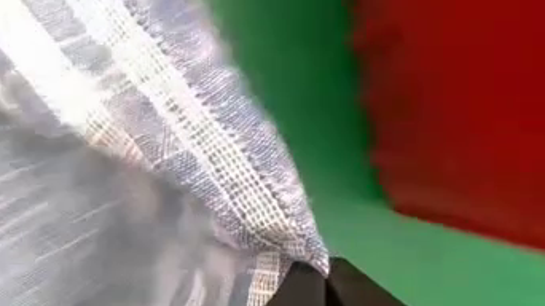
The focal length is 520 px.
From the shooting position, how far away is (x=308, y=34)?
30.0cm

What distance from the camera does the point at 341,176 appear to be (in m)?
0.307

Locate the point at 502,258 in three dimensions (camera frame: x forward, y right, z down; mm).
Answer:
(336, 151, 70)

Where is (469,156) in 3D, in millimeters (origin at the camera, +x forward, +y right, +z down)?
(195, 73, 2)

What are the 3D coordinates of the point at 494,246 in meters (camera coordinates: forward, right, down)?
(0.334, 0.144, 0.061)

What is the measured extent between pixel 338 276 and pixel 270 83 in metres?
0.208

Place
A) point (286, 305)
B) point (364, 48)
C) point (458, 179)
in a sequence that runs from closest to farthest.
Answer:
1. point (286, 305)
2. point (458, 179)
3. point (364, 48)

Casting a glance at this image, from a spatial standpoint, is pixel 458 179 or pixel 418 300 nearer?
pixel 458 179

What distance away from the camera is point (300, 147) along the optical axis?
0.299m

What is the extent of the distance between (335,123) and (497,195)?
135 millimetres

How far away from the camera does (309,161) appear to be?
0.985 feet

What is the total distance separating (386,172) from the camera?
0.287 metres

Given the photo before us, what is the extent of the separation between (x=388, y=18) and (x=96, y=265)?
18.0 cm

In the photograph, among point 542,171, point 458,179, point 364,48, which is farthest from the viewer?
point 364,48

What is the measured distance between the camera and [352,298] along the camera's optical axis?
0.277 feet

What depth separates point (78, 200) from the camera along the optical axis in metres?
0.242

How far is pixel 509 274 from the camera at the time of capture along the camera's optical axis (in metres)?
0.336

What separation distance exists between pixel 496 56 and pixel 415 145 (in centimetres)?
7.7

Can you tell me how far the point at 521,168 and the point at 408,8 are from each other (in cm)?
9.1

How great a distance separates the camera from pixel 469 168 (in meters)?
0.197

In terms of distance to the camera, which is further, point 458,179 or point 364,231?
point 364,231

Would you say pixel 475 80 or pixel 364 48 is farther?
pixel 364 48
